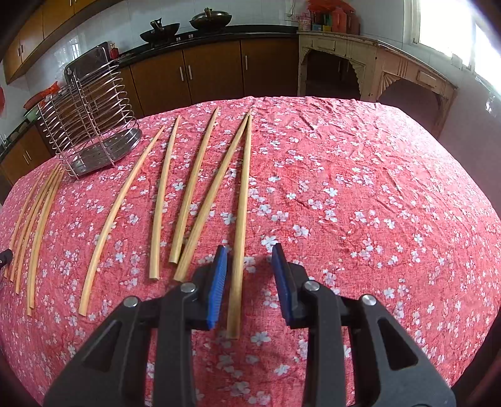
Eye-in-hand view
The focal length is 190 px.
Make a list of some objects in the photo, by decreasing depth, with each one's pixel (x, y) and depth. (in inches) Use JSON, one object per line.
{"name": "wooden chopstick", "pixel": [184, 263], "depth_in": 4.6}
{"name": "wooden chopstick", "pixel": [154, 272], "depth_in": 4.5}
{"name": "wooden chopstick", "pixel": [233, 320], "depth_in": 3.8}

